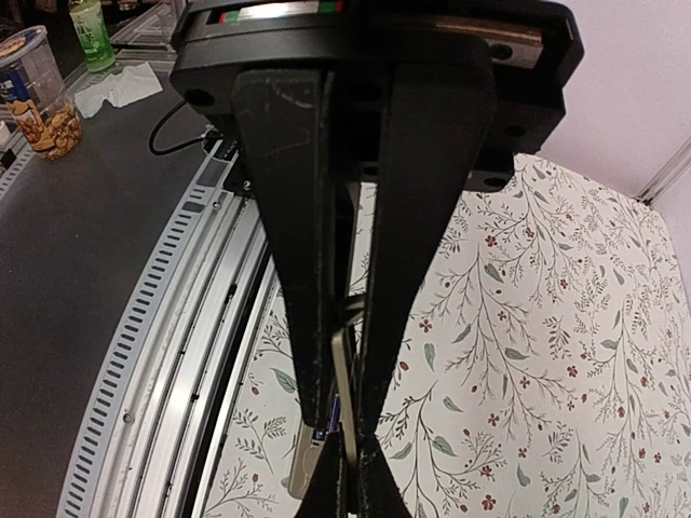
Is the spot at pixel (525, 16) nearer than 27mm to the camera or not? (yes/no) no
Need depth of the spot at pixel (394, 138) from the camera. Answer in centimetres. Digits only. 6.3
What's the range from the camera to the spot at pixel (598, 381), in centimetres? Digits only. 38.8
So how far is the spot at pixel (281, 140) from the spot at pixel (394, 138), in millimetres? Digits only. 21
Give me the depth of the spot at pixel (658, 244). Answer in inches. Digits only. 21.4
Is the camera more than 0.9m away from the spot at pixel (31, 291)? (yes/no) no
